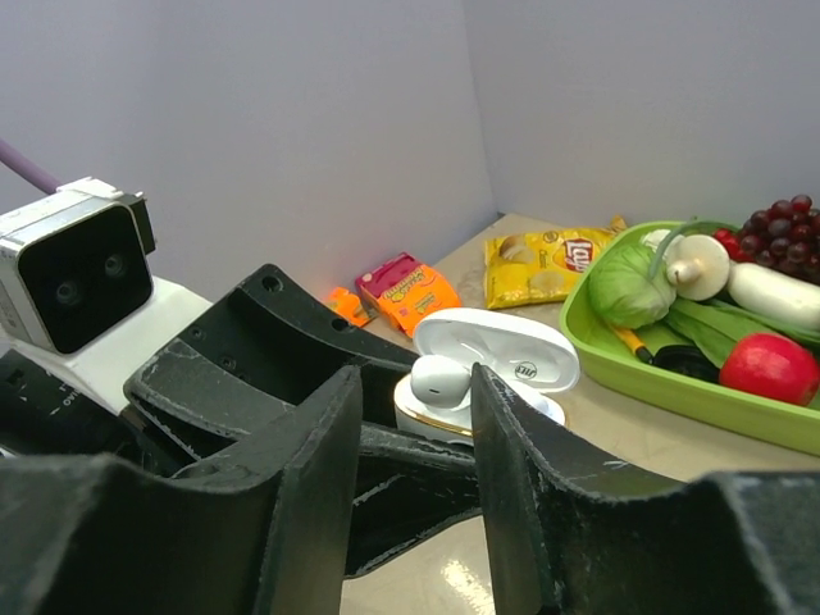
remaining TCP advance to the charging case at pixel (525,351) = 0.6 cm
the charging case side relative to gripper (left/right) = Right
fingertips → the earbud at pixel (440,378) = 0.7 cm
